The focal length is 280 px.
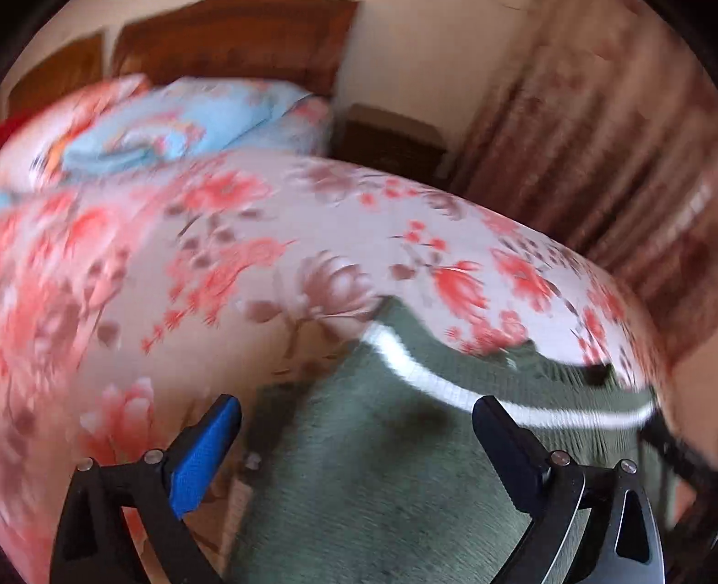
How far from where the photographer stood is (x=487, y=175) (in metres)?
1.04

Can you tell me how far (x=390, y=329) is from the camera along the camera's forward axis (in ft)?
0.43

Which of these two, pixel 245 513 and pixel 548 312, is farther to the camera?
pixel 548 312

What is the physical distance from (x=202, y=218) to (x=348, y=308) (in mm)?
133

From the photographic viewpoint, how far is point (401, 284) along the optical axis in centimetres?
19.0

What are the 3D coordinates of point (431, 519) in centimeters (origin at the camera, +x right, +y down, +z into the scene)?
(3.0, 9.0, 8.2)

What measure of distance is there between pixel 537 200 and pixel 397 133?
0.66m

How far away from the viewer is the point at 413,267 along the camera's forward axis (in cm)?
20.4

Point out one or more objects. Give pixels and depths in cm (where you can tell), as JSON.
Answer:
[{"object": "wooden headboard", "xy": [231, 45]}, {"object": "blue flowered quilt", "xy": [185, 119], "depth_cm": 48.4}]

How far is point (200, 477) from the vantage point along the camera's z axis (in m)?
0.07

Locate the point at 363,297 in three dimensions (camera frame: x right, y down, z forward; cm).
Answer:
(0.3, 0.3, 17.6)

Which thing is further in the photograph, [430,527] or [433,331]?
[433,331]

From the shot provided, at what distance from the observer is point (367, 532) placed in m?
0.08

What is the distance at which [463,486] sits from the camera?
90mm

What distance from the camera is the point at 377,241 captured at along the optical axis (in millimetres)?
212

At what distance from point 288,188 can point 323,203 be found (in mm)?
37

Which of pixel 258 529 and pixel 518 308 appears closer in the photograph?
pixel 258 529

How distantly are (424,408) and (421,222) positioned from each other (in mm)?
178
